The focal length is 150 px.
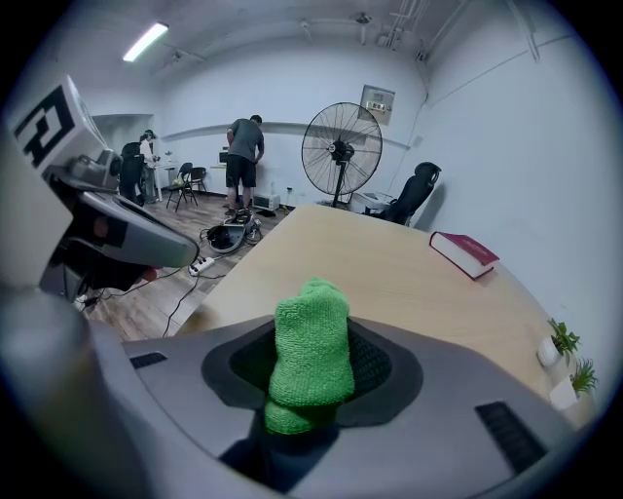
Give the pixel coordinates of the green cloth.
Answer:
(310, 326)

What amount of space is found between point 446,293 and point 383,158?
2.249 meters

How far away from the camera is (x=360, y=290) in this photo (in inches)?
7.56

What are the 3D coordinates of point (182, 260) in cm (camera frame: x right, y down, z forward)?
(-10.6, 1.5, 9.6)

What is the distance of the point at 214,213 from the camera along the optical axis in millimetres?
2088

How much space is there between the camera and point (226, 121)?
1966 millimetres

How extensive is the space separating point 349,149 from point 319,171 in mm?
326

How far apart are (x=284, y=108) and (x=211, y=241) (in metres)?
2.159

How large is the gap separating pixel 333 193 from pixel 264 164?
1700mm

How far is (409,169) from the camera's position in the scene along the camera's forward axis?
5.469ft

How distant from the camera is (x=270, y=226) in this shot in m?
2.030

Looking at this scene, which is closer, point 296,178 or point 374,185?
point 374,185

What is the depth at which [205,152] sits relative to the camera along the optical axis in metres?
2.366

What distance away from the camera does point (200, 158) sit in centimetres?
244.9

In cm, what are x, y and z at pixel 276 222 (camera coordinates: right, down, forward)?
(-53.9, -30.4, 217.0)

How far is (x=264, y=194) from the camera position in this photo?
249.0 cm

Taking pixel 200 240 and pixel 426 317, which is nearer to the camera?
pixel 426 317

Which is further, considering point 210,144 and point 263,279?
point 210,144
